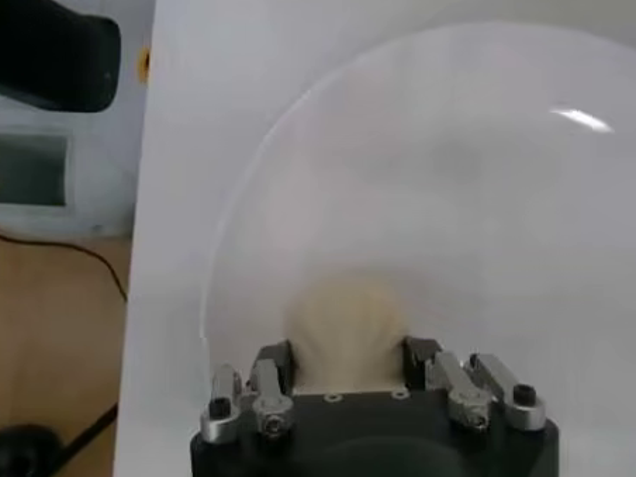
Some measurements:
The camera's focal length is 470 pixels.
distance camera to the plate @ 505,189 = 259 mm
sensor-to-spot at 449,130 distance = 259 mm
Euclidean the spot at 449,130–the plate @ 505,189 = 46 mm
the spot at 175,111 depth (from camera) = 277 mm
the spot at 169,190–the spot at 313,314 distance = 115 mm
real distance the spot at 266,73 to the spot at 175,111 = 59 mm
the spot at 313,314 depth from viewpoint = 232 mm
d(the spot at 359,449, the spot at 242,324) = 131 mm
